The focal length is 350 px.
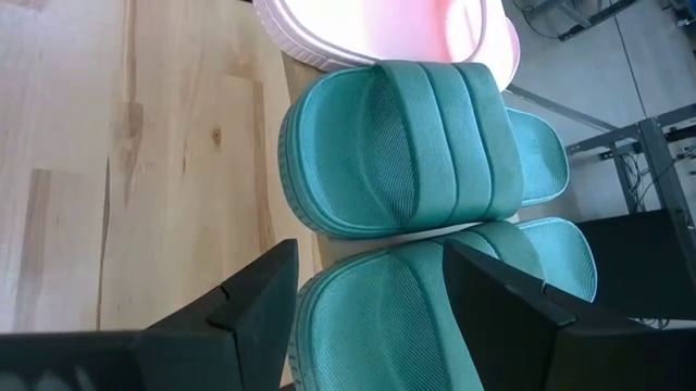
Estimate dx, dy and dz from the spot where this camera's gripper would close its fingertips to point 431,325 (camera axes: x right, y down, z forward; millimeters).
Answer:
(28, 42, 52)

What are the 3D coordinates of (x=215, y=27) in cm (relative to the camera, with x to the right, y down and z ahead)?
(-13.5, -17.0, 36.0)

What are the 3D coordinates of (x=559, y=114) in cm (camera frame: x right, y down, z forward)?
(166.0, -61.4, 274.5)

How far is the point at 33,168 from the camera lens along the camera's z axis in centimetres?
25.1

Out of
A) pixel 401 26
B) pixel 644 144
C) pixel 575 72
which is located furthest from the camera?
pixel 575 72

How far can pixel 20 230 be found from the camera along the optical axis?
0.784ft

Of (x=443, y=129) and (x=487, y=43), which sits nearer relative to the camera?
(x=443, y=129)

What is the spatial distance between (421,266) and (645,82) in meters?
5.440

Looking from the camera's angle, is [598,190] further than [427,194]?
Yes

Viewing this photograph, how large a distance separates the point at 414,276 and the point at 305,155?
0.256 feet

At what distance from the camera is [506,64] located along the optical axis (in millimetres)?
270

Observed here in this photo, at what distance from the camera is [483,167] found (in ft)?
0.644

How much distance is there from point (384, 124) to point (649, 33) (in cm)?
646.9

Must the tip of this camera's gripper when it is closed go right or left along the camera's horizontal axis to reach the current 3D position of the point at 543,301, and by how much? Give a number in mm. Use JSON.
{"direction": "right", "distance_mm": 27}

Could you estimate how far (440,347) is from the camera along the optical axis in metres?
0.158

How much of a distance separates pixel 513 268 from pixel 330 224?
9.7cm

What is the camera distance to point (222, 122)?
33.8 cm

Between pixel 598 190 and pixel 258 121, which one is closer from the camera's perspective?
pixel 258 121

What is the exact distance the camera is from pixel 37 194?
0.816 ft

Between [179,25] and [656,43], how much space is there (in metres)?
6.501

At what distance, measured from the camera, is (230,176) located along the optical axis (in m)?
0.329

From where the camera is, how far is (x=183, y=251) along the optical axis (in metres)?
0.291

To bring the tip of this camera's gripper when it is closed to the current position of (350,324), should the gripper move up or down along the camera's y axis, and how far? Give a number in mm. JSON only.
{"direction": "down", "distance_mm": 40}

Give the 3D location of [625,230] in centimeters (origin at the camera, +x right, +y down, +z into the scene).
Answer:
(163.0, 22.1, 204.7)

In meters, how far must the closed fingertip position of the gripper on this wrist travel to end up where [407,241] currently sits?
0.087

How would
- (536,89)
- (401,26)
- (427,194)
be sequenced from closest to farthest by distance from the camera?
(427,194), (401,26), (536,89)

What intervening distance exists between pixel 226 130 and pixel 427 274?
249 millimetres
